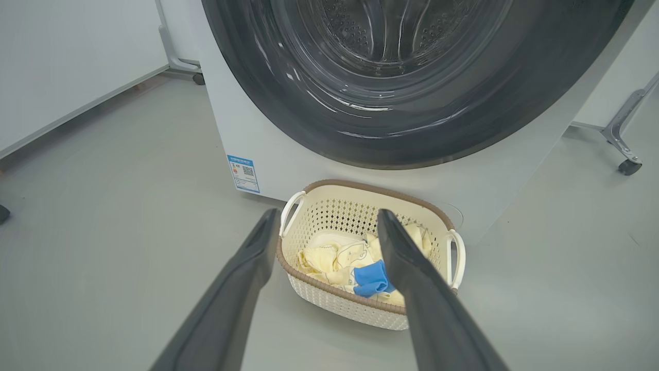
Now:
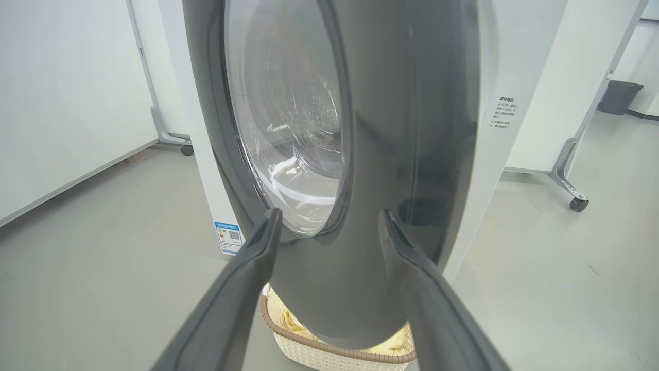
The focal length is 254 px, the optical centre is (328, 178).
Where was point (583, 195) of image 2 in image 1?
[637, 157]
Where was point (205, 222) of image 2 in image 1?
[218, 158]
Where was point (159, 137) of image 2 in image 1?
[170, 63]
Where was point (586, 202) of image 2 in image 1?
[638, 165]
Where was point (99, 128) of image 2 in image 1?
[104, 49]
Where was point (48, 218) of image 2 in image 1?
[61, 144]
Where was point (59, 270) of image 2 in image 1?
[73, 196]
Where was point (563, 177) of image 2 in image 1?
[618, 135]
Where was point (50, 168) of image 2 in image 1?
[56, 91]
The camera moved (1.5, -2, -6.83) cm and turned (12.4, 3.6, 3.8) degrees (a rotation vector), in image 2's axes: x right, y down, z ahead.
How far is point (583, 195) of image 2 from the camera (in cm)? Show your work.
Same point in image 1: (637, 157)
Lens distortion: too large to triangulate
Depth by eye ~ 92.3 cm
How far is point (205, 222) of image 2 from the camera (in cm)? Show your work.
Same point in image 1: (218, 158)
Lens distortion: small
With the camera's turn undone = (218, 158) rotated by (-12.4, -3.6, -3.8) degrees = (198, 222)
Disparity in x = 198 - 205 = -7 px, too small to triangulate
Depth by eye ~ 82.0 cm
